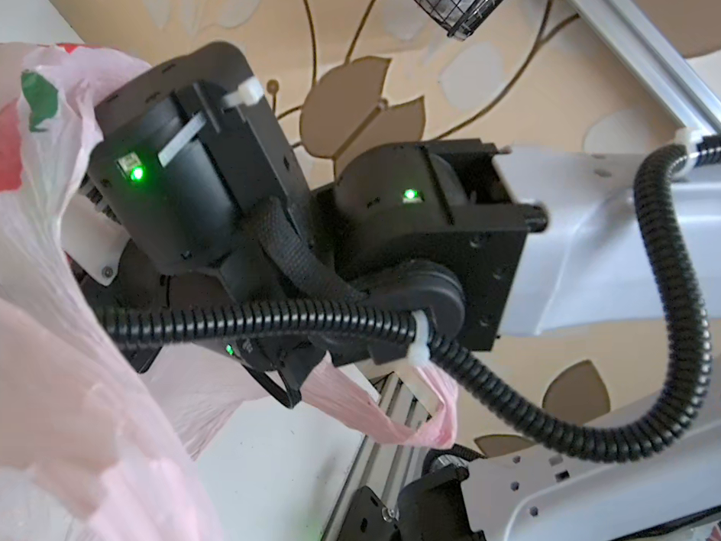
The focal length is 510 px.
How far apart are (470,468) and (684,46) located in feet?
1.370

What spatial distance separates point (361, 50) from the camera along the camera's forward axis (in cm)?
61.7

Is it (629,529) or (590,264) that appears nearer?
(590,264)

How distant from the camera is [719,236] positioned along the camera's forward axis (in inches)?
8.41

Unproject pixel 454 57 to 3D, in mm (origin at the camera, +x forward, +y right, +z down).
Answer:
(599, 92, -211)

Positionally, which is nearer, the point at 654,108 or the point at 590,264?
the point at 590,264

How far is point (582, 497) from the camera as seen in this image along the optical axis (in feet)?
1.065

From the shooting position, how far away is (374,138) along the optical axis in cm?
64.3

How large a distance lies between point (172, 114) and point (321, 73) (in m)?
0.505

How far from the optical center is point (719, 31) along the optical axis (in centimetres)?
54.4

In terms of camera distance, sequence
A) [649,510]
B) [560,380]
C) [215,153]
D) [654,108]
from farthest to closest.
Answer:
[560,380] > [654,108] > [649,510] > [215,153]

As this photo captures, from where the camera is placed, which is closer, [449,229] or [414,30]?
[449,229]

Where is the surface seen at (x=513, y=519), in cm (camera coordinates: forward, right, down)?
(33.7, 9.1, 14.5)

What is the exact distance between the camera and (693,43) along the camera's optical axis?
1.804 feet

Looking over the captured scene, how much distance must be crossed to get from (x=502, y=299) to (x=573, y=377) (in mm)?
514

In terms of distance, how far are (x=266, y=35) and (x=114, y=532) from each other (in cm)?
65.1

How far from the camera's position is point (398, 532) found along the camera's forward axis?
16.22 inches

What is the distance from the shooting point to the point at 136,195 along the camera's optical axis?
0.165 m

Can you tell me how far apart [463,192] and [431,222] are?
0.038 metres

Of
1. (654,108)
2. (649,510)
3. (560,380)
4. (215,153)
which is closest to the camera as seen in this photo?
(215,153)

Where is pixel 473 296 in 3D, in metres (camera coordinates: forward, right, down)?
(0.204, 0.039, 0.010)

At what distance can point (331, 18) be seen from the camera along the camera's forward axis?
2.017 ft

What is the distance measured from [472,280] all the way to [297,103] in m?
0.509
